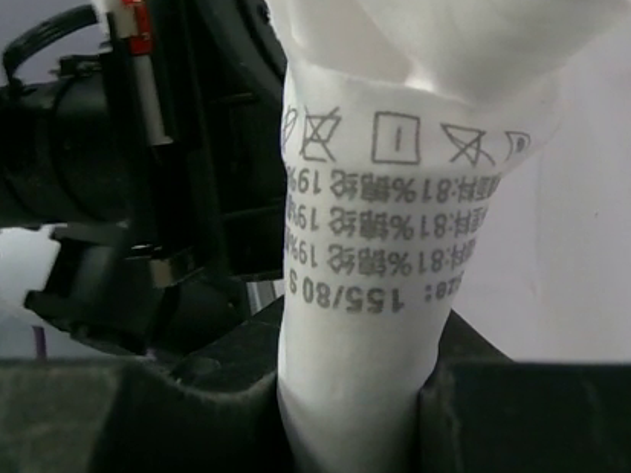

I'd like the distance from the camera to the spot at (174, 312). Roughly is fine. 460 mm or so.
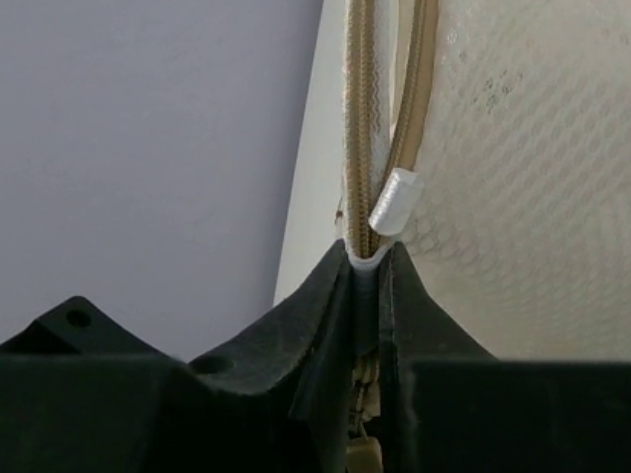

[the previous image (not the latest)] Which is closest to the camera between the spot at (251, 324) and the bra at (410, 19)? The bra at (410, 19), it seems.
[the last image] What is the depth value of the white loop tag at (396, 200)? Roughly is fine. 120 mm or so.
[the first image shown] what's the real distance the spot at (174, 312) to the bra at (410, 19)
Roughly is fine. I'd say 420 mm.
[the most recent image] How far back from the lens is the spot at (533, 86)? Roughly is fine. Somewhere near 127 mm.
